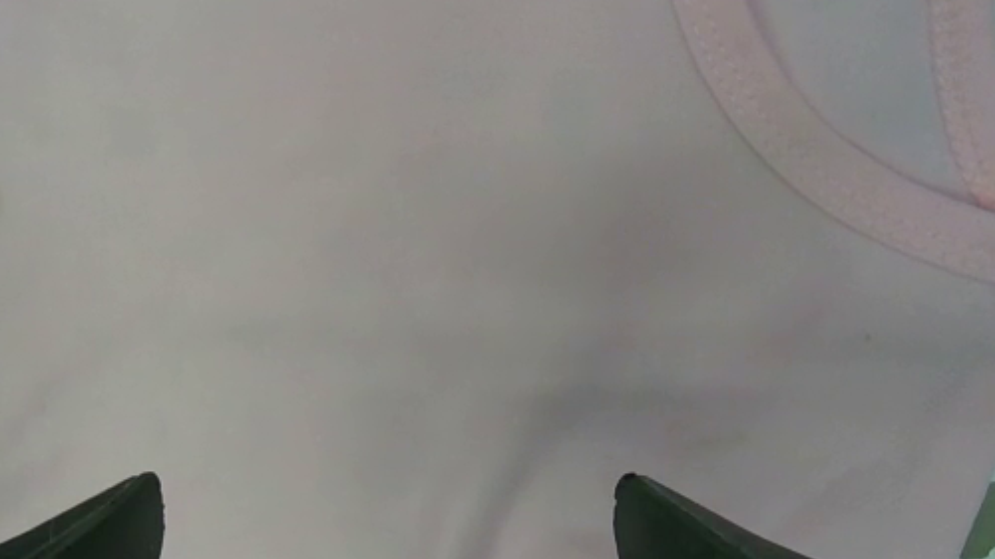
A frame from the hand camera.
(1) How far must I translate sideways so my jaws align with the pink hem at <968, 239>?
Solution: right: 13.2 cm
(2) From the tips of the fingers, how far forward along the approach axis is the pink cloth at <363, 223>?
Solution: about 9.6 cm
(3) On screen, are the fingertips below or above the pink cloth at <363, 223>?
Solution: below
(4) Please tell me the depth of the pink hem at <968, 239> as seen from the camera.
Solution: about 17.5 cm
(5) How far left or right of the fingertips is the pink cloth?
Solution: left: 0.7 cm
